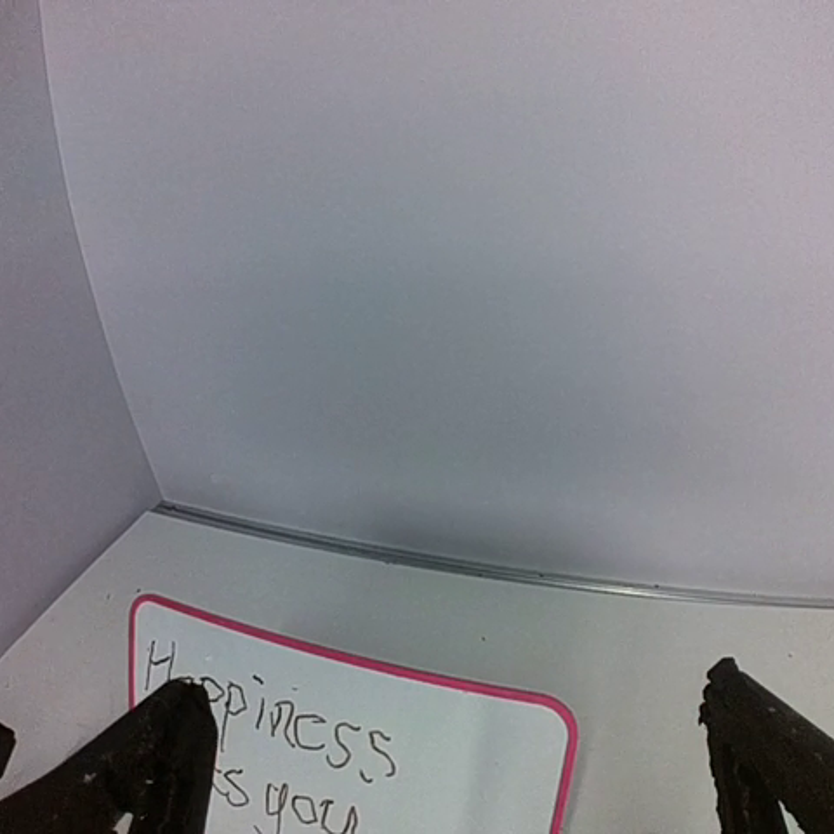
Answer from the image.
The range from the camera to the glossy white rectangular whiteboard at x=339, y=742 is 35.4 cm.
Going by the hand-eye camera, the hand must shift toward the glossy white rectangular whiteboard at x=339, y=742 down.
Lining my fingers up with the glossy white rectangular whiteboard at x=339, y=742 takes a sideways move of 7.7 cm to the left.
